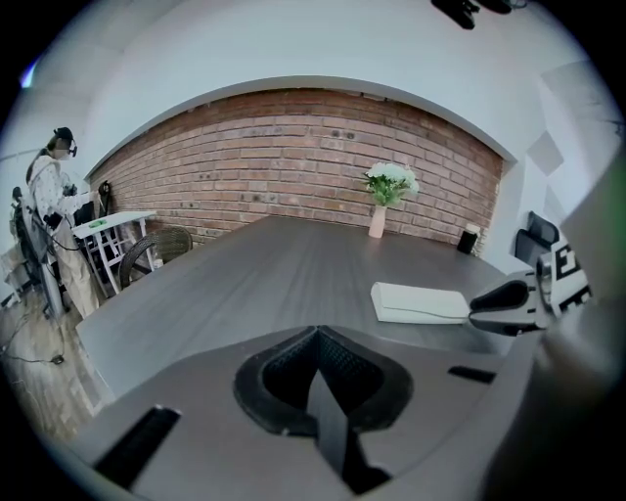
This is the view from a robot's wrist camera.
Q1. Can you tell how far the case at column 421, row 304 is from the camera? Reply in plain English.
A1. Depth: 18.2 cm.

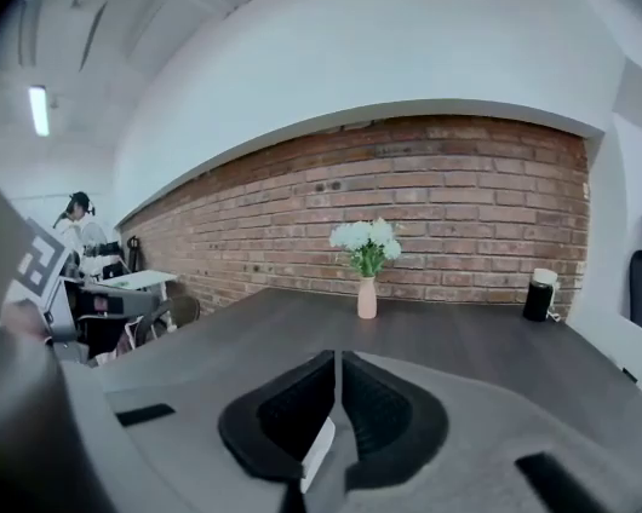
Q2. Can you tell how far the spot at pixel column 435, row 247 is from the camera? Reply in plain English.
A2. Depth: 57.3 cm.

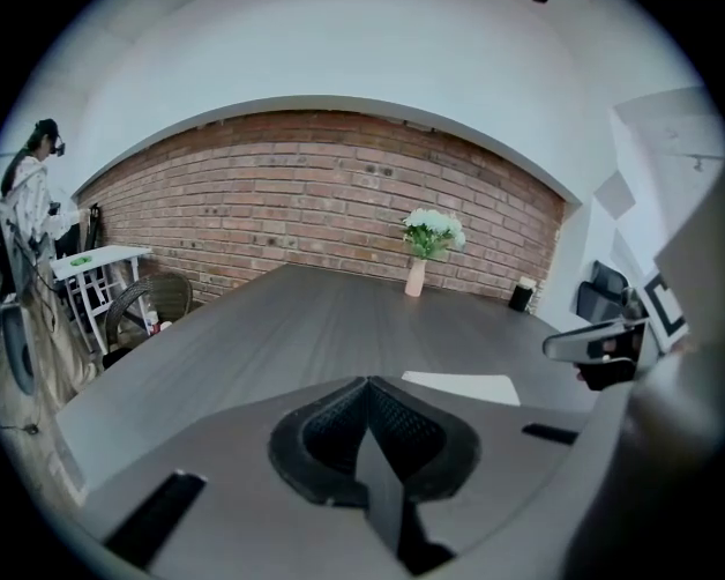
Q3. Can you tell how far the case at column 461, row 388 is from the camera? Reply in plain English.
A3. Depth: 19.0 cm.

